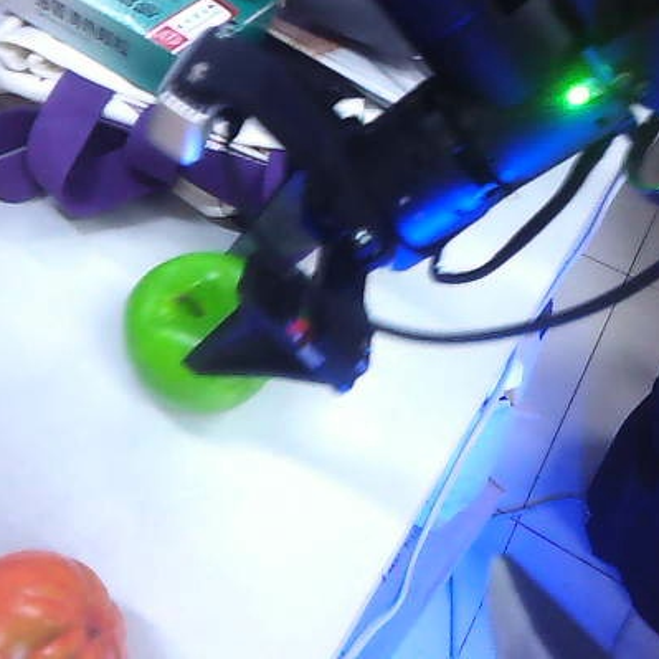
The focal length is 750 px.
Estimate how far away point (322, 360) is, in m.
0.274
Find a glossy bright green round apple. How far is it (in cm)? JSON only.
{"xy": [187, 294], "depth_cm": 36.5}
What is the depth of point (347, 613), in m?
0.334
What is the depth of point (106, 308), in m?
0.434
